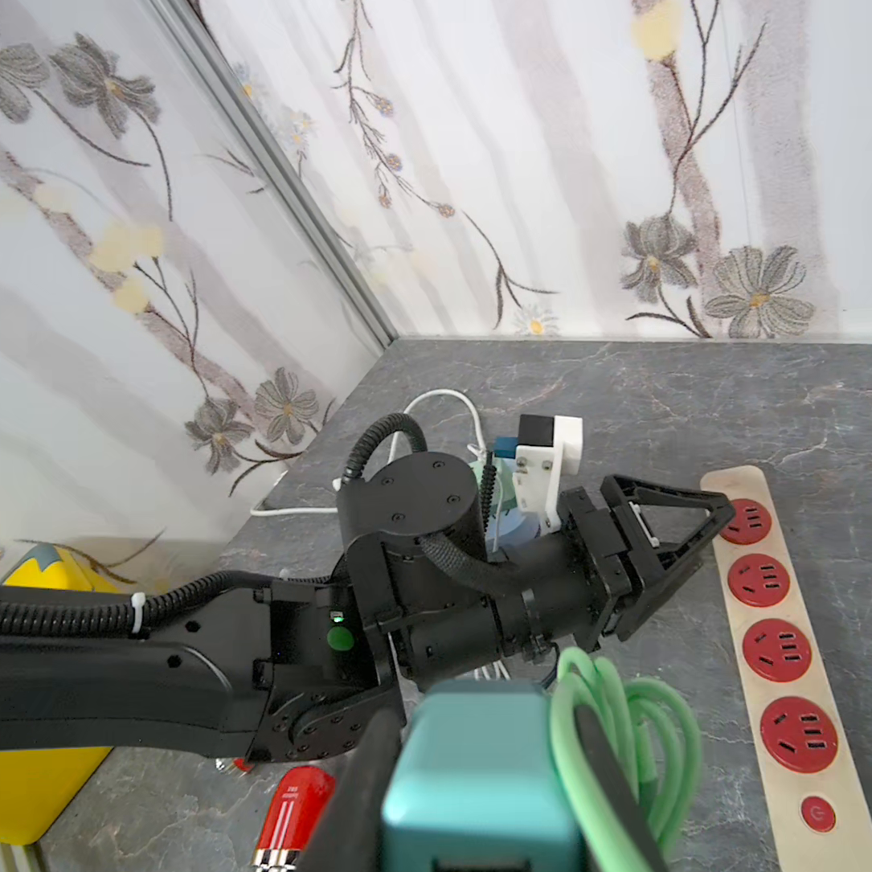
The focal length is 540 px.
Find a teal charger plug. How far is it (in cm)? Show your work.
Position in the image: (482, 837)
Opposite edges: (382, 808), (570, 808)
Apparent size = 570 - 382 = 188 px
Physical size ~ 2.4 cm
Distance = focal length * physical size / apparent size = 540 * 2.4 / 188 = 6.9 cm
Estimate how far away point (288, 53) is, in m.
0.650
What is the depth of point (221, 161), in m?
0.743
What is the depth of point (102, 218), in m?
0.649
